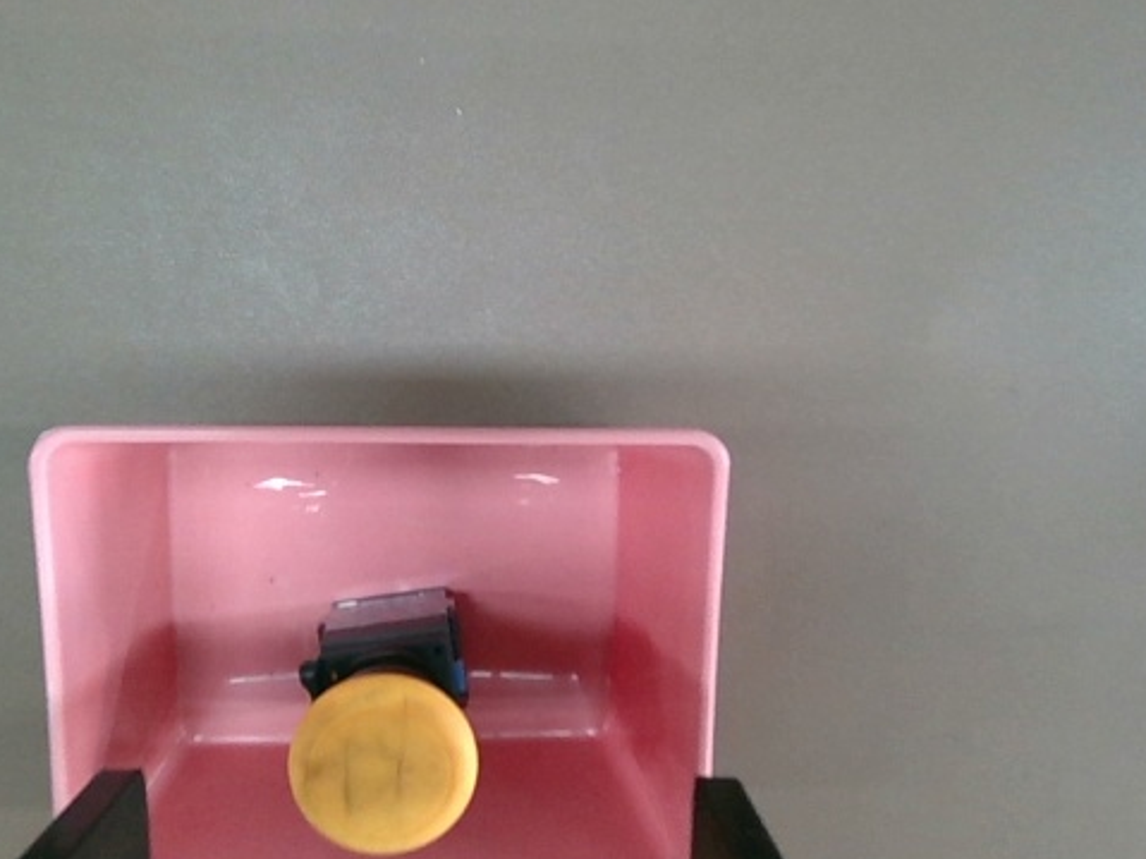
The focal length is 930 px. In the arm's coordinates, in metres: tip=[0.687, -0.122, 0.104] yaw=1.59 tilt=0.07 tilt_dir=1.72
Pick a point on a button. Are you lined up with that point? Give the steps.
Button: at (383, 762)
Going straight down, the gripper lands at: (426, 741)
Offset right in the picture ≈ -0.009 m
Offset up in the picture ≈ -0.004 m
Picture right, in the arm's axes = (cos(yaw), sin(yaw)) = (cos(1.59), sin(1.59)) = (-0.019, 1.000)
Picture up, in the arm's axes = (-sin(yaw), cos(yaw)) = (-1.000, -0.019)
Move = offset right · picture right + offset up · picture up = -0.009 · (-0.019, 1.000) + (-0.004) · (-1.000, -0.019) = (0.004, -0.009) m
Target = tip + move = (0.687, -0.122) + (0.004, -0.009) = (0.691, -0.131) m
Length of the move = √(0.004² + (-0.009)²) = 0.010 m
Lined up (within 0.02 m)? 0.010 < 0.02, so yes
